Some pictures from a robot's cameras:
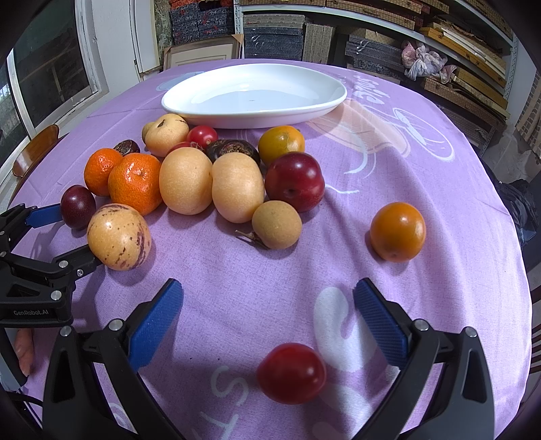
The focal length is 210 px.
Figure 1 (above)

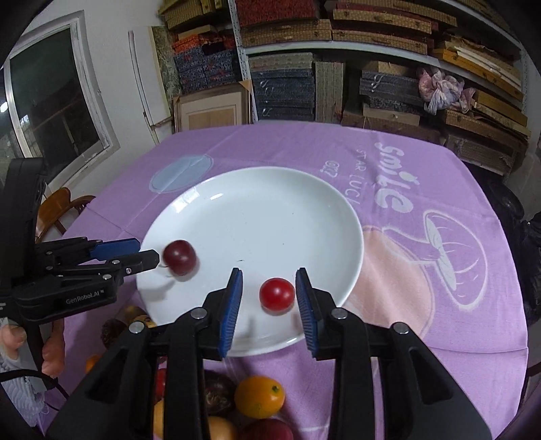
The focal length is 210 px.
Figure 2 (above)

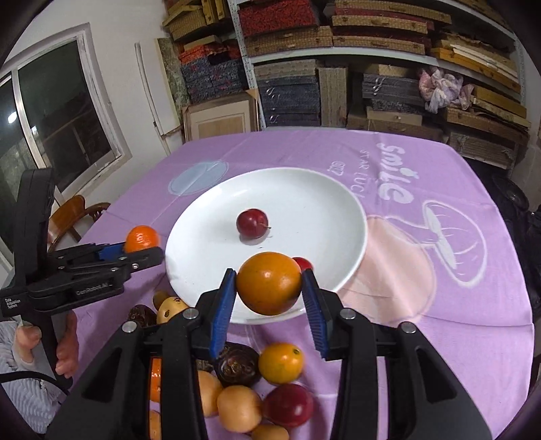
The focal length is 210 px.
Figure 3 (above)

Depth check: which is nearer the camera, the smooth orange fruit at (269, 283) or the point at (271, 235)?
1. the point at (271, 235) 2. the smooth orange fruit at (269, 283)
2
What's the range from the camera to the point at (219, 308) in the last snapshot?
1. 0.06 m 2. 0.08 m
2
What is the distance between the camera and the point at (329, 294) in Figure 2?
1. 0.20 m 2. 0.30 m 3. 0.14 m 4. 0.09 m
4
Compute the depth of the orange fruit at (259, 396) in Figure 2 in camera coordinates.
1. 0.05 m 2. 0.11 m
2
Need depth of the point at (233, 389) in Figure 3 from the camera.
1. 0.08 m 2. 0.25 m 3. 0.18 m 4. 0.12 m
4
